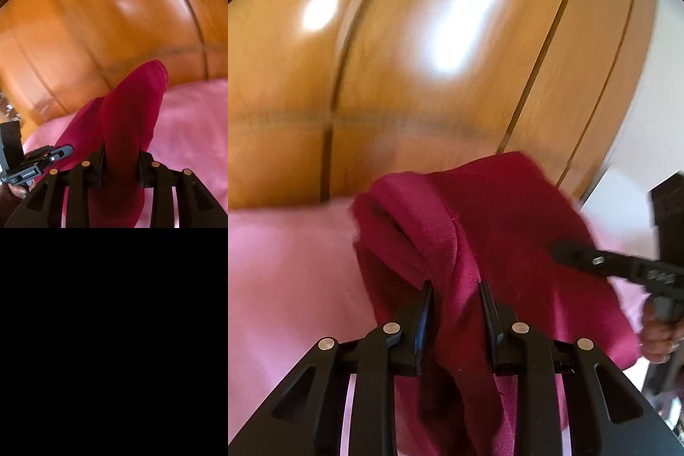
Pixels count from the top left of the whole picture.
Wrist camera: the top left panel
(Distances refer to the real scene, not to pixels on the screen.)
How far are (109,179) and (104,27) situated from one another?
380 mm

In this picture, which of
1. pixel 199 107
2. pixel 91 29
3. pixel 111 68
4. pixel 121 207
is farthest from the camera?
pixel 111 68

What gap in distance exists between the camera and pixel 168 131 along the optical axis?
200mm

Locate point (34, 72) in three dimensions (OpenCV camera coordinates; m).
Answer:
(-0.463, -0.240, 0.459)

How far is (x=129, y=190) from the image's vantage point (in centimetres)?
7.0

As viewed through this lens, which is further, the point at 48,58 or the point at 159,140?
the point at 48,58

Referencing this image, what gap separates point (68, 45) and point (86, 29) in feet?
0.341

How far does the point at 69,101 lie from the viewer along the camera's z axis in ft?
1.843

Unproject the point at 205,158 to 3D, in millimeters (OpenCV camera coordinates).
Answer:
(153, 74, 120)

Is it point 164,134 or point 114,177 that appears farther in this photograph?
point 164,134

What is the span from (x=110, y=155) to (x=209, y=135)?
0.190 m

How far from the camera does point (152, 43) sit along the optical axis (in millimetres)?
258

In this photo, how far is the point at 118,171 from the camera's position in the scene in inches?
3.08

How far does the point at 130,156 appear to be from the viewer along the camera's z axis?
8.2 cm

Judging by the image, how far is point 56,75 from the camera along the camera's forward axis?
45.5 centimetres

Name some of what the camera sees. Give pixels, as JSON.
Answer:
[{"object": "small wooden cabinet", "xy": [2, 103]}]

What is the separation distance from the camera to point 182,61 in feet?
0.852

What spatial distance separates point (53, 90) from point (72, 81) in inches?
6.65
